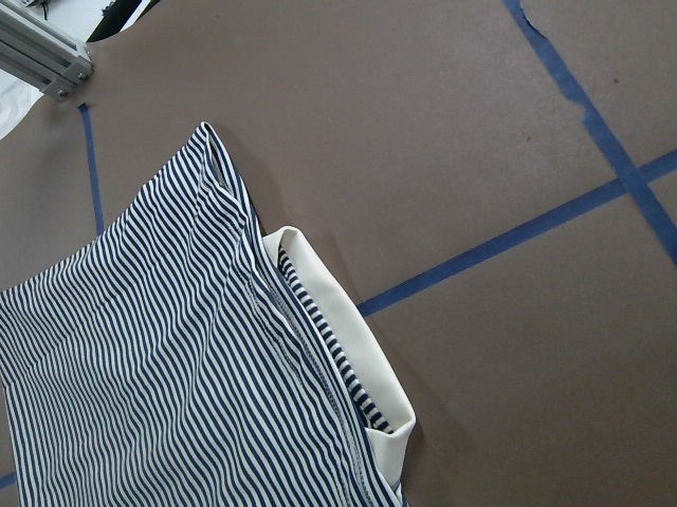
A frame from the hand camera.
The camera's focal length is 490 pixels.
the point at (537, 397) z-depth: 10.3 inches
the point at (144, 357) depth (from camera): 15.7 inches
the point at (306, 448) distance to camera: 12.3 inches
farther from camera (the point at (227, 20) vs the point at (463, 163)): The point at (227, 20)
Euclidean distance the point at (17, 230) to the point at (227, 20): 12.9 inches
less depth (the point at (17, 230) vs the point at (61, 402)): The point at (61, 402)
spatial distance the point at (463, 163) to the point at (61, 402): 15.6 inches
the point at (144, 357)–the point at (306, 448) distance: 6.6 inches
